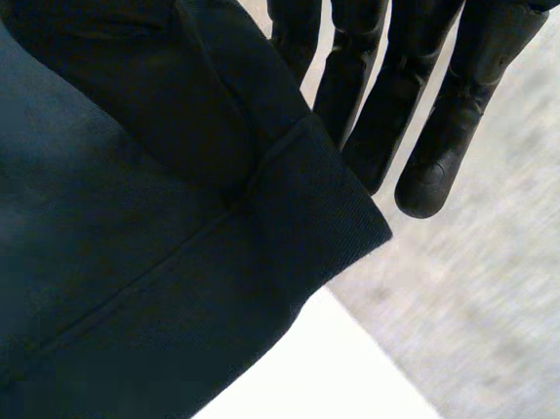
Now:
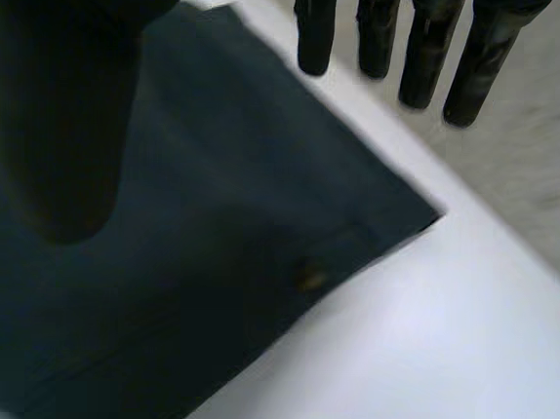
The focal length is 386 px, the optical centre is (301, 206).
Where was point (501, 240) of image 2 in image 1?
[339, 334]
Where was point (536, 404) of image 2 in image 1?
out of view
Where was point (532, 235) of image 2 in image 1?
[368, 324]
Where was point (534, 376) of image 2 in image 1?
out of view
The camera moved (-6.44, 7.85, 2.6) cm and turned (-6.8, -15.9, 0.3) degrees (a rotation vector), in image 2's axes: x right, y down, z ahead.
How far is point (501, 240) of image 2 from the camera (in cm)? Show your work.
In image 1: (339, 334)
Lens distortion: small
Corrected for the turn = (339, 334) rotated by (6.8, 15.9, -0.3) degrees = (451, 291)
Parallax in y = 291 − 240 = 51 px
Pixels from centre = 291 − 206 = 85 px
Depth = (focal length × move down − pixels from centre × move ahead) ÷ parallax = (386 × 7.85 − 85 × 2.6) ÷ 51 = (3030.1 − 221) ÷ 51 = 2809.1 ÷ 51 = 55.1 cm
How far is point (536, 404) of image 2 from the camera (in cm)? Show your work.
In image 1: out of view, so can't triangulate
Depth ≈ 30.8 cm
